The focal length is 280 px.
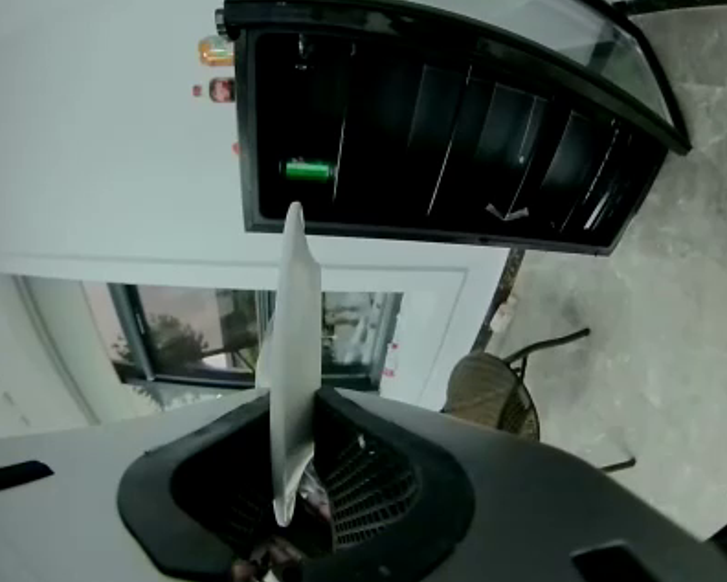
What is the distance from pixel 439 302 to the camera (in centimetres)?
112.5

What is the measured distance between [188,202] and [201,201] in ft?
0.141

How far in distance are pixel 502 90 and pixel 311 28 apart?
0.586 m

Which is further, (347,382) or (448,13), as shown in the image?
(347,382)

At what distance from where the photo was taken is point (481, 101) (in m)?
0.620

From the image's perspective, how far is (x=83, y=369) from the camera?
120.8cm

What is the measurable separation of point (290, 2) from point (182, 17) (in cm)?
47.3

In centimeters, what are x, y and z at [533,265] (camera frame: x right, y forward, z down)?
(65.9, 104.0, -8.4)

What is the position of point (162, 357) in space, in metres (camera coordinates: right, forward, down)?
(-1.158, 1.371, 0.431)

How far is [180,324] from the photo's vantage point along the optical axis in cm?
128.6

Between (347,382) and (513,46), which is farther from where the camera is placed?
(347,382)

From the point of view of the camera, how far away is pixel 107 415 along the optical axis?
1.468 meters

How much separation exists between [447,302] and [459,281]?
101mm

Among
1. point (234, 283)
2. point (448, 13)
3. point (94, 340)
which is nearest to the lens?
point (448, 13)

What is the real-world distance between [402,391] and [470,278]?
28.15 inches

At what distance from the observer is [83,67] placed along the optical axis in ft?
1.142

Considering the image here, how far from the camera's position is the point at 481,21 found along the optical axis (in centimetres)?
25.9

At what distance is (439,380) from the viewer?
1367 mm

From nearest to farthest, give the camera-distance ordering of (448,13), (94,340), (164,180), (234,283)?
(448,13), (164,180), (234,283), (94,340)

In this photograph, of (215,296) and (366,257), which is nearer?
(366,257)

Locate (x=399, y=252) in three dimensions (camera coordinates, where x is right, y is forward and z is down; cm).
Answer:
(12.2, 94.8, -12.8)

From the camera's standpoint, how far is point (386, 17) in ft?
0.798

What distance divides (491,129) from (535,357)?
830 millimetres
